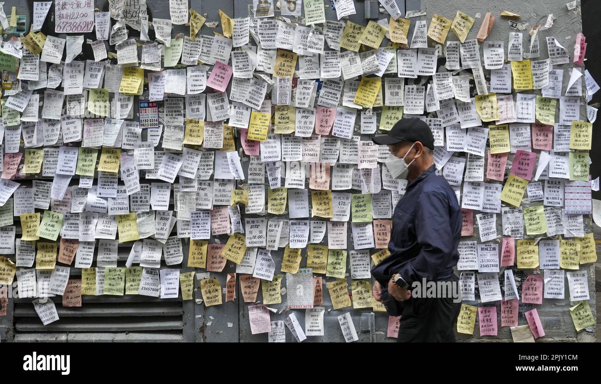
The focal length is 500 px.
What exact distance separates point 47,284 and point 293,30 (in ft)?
9.84

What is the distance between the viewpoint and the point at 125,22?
412cm

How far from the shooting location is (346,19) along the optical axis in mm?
4125

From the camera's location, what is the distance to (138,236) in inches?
166

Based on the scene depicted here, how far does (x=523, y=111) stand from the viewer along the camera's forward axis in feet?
13.9

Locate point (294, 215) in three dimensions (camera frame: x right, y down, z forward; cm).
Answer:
(-5, 20, 422)

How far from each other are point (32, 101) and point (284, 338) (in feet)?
9.60

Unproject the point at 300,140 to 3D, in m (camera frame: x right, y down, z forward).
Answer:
(0.00, -0.44, 4.21)

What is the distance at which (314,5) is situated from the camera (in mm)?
4102

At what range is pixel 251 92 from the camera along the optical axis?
4.16m

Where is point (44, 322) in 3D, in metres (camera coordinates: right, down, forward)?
(-2.20, 1.13, 4.31)

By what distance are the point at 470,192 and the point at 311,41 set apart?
1838mm

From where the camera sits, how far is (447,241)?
2793 mm

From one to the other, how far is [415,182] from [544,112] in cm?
187

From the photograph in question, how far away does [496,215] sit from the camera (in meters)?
4.29

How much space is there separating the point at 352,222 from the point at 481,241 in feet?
3.64

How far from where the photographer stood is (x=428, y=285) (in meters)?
2.85
